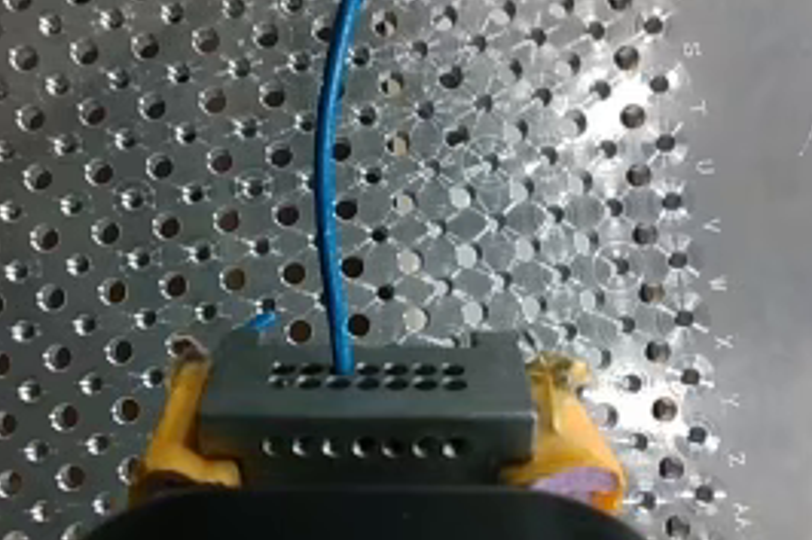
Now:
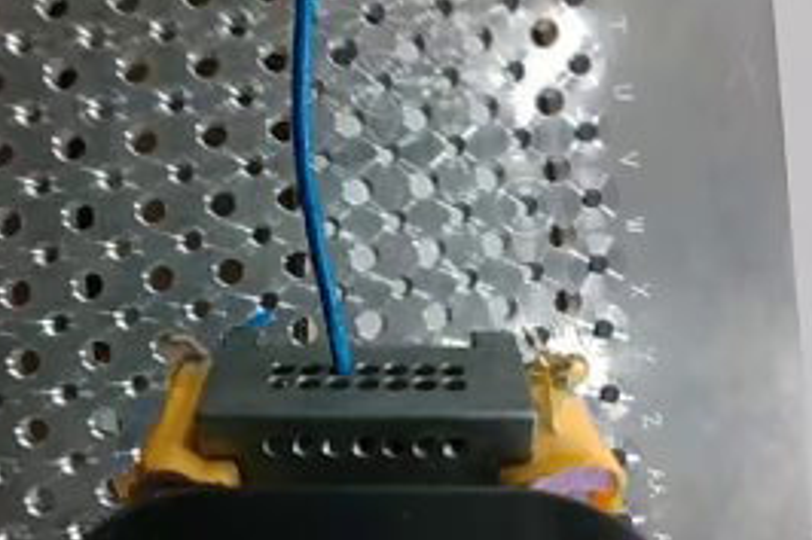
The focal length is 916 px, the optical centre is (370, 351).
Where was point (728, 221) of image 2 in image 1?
[802, 279]
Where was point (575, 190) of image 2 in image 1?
[662, 252]
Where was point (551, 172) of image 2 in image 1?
[639, 237]
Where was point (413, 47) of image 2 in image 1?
[517, 130]
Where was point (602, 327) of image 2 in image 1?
[690, 375]
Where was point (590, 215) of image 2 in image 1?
[677, 274]
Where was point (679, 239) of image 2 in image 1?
[757, 295]
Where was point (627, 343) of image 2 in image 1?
[713, 389]
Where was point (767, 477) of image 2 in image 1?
out of view
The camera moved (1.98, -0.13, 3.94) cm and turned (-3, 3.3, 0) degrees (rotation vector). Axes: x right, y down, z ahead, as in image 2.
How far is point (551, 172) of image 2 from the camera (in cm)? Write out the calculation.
Match in image 1: (639, 237)
Lens distortion: small
Without the rotation = (639, 237) rotated by (3, -3.3, 0) degrees = (584, 190)
Parallax in x = 584 - 551 = 33 px
Pixels from centre = 584 - 370 = 214 px
Depth = (focal length * move right - pixels from centre * move ahead) / parallax = (916 * 1.98 - 214 * 3.94) / 33 = (1813.68 - 843.16) / 33 = 970.52 / 33 = 29.4 cm
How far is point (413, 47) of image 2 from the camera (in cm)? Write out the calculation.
Match in image 1: (517, 130)
Lens distortion: small
Without the rotation = (517, 130) rotated by (3, -3.3, 0) degrees = (465, 80)
Parallax in x = 465 - 413 = 52 px
Pixels from centre = 465 - 370 = 95 px
Depth = (focal length * move right - pixels from centre * move ahead) / parallax = (916 * 1.98 - 95 * 3.94) / 52 = (1813.68 - 374.3) / 52 = 1439.38 / 52 = 27.7 cm
